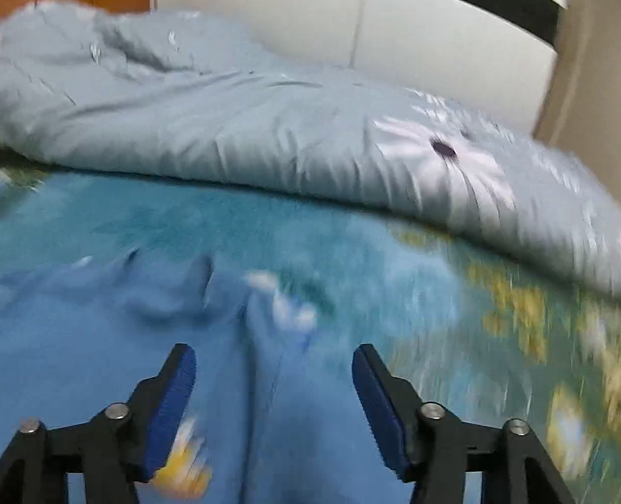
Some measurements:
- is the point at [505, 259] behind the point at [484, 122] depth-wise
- No
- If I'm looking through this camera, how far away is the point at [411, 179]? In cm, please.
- 34cm
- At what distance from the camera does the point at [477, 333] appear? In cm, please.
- 24cm
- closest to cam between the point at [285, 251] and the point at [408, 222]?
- The point at [285, 251]
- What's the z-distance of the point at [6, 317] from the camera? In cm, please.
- 17cm
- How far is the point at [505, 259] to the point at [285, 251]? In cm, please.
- 27cm
